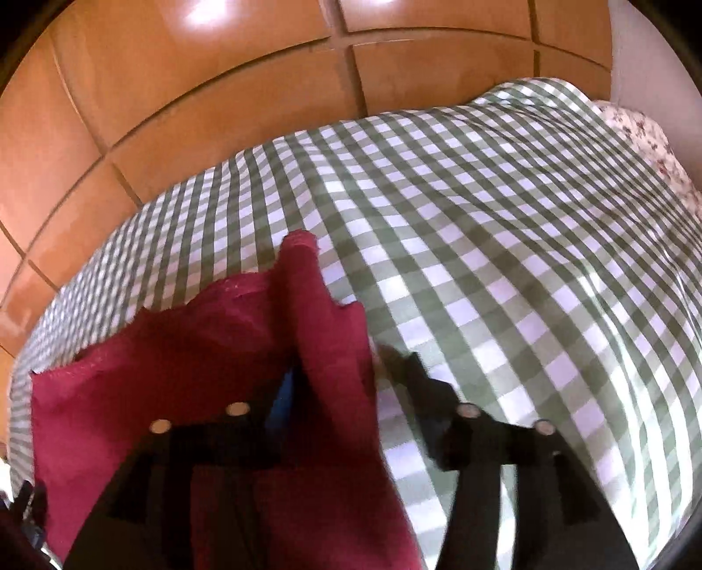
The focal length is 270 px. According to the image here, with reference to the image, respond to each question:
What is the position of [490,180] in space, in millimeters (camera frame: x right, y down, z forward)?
(125, -100, 200)

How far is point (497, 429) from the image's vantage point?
64mm

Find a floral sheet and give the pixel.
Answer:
(649, 145)

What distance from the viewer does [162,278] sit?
241 mm

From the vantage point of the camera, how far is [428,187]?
201mm

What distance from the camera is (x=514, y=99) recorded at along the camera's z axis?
10.95 inches

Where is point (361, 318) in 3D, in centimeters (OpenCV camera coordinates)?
(0.6, 1.2, 13.0)

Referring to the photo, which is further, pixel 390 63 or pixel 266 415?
pixel 390 63

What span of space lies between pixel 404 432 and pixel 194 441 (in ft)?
0.261

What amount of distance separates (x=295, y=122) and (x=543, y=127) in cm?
35.7

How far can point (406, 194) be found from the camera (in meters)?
0.199

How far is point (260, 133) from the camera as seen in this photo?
0.338 metres

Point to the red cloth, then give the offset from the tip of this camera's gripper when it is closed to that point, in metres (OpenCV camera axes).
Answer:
(184,350), offset (-0.099, -0.003, 0.007)

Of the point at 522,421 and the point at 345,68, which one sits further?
the point at 345,68

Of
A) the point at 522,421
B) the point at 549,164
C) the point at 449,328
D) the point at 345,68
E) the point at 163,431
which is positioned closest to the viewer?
the point at 163,431

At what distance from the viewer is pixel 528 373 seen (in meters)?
0.100

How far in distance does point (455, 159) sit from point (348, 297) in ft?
0.602

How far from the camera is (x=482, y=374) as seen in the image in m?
0.108

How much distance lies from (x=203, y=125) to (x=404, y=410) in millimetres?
426
